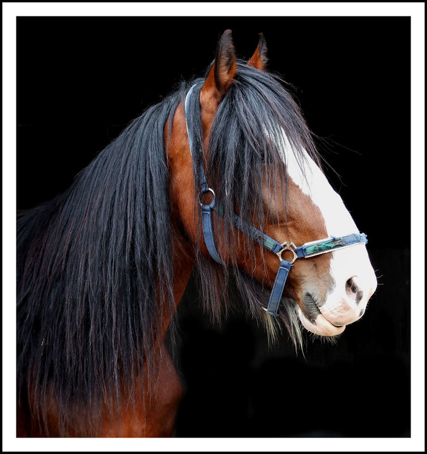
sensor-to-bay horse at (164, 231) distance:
1.29 metres.
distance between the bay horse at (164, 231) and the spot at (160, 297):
0.18 metres.
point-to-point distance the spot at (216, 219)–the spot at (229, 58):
0.37 metres.
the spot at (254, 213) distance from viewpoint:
1.25 metres.
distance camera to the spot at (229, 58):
1.24 metres.
